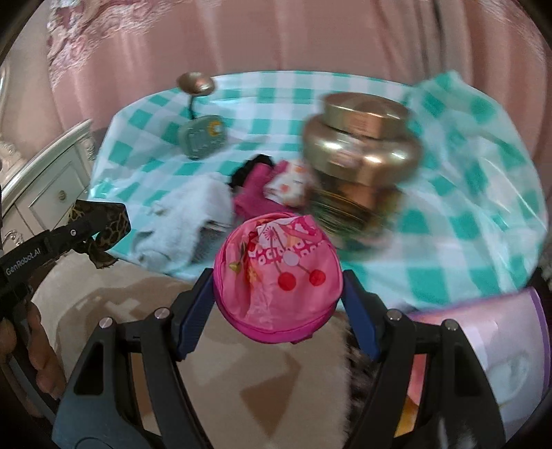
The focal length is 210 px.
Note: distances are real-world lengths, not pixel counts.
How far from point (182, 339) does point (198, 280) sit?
0.037 metres

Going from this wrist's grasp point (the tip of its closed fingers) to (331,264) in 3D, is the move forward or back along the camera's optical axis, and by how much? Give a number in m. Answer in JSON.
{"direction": "back", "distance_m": 0.024}

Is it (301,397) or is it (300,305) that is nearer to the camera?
(300,305)

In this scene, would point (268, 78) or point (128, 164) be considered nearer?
point (128, 164)

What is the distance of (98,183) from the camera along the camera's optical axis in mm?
395

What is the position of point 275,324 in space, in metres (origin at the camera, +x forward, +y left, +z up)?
(0.086, 0.002, -0.048)

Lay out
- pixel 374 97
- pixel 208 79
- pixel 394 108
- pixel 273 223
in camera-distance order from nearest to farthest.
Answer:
pixel 273 223 → pixel 394 108 → pixel 374 97 → pixel 208 79

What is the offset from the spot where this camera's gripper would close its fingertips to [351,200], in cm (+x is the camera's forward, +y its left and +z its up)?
(5.6, -6.4, 5.0)

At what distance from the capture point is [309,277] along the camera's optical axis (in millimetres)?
97

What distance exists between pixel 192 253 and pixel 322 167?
182 mm

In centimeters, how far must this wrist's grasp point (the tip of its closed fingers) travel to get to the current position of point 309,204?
11.3

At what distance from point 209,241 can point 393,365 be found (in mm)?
258

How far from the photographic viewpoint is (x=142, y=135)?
1.431ft

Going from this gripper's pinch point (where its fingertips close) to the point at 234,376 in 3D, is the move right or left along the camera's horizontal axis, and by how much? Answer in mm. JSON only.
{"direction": "left", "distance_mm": 41}

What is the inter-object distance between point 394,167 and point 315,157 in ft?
0.227

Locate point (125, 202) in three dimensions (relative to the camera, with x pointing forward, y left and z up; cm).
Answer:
(35.6, 31.9, 2.6)

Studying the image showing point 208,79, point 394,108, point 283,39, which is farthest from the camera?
point 283,39

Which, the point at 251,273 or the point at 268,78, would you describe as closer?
the point at 251,273

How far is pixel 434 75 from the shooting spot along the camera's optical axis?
1.175 feet

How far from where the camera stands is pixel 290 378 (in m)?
0.144

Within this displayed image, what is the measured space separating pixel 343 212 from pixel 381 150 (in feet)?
0.228

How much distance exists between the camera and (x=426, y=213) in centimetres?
29.0

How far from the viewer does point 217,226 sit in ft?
0.872

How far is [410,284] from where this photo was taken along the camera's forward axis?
0.675 feet

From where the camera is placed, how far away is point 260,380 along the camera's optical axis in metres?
0.144

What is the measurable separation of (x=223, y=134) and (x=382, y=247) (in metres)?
0.455

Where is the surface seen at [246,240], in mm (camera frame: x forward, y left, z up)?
(108, 17, -13)
